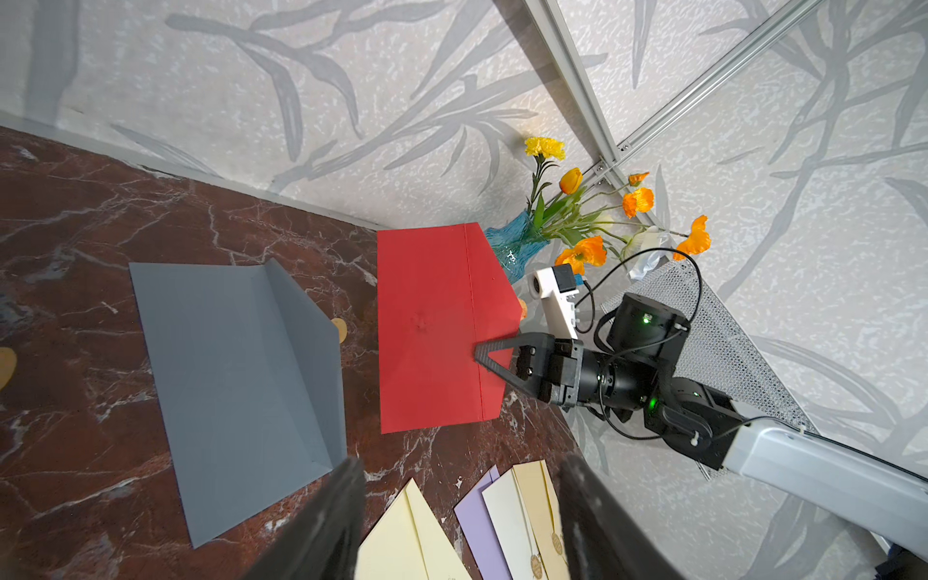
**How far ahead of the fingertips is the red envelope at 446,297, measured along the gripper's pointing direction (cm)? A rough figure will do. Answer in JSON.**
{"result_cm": 25}

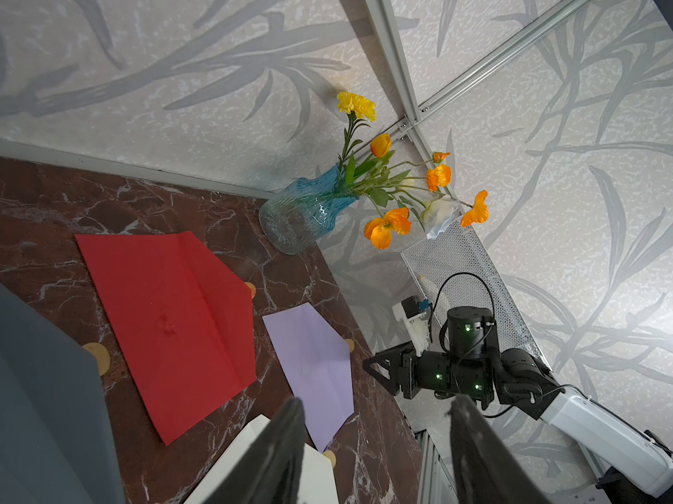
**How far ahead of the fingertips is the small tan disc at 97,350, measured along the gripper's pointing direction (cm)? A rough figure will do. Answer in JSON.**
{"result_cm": 10}

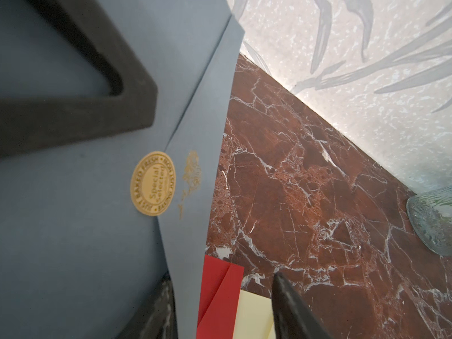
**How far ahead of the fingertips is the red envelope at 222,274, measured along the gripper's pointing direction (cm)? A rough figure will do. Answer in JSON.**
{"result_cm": 8}

